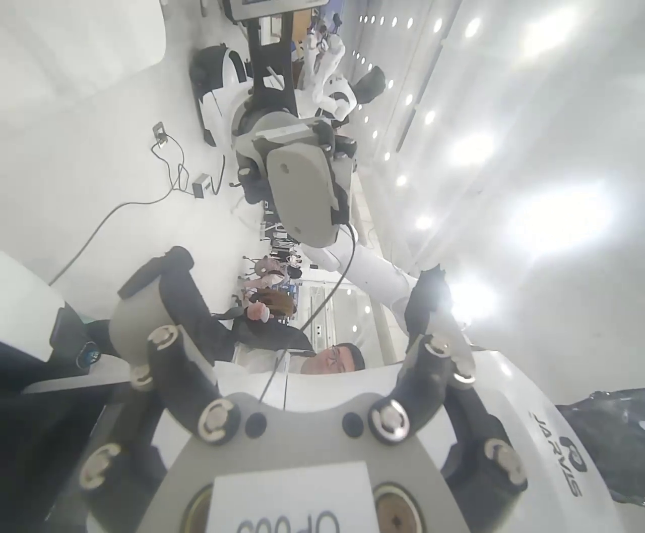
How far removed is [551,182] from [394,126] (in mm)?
3475

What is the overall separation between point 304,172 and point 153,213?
1.641 metres

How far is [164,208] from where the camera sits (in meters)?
1.510

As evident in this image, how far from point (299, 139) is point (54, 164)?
45.90 inches

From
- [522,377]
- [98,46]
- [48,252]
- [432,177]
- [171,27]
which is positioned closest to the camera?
[98,46]

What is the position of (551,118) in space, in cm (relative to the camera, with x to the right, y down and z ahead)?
(352.8, -213.0, 327.8)

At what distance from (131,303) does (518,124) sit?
541.9cm

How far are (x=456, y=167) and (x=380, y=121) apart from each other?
8.134 ft

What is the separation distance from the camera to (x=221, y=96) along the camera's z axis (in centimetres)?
24.0

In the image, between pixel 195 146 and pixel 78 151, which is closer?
pixel 78 151

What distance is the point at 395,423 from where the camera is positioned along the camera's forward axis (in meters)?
0.056

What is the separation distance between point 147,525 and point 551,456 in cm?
39.9

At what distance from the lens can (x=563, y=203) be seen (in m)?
3.278

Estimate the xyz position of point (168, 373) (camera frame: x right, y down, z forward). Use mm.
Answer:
(-42, 32, 66)

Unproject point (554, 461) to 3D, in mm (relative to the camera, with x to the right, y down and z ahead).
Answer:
(270, 216, 248)

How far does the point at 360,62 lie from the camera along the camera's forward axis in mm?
5525

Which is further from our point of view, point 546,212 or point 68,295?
point 546,212

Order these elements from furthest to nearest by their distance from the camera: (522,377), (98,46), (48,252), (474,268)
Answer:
(474,268) → (48,252) → (522,377) → (98,46)

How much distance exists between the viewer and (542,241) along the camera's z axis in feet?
11.579

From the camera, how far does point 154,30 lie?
0.298 m

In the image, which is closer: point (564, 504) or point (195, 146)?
point (564, 504)

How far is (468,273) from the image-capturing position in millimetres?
4565

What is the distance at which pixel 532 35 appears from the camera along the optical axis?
10.939ft
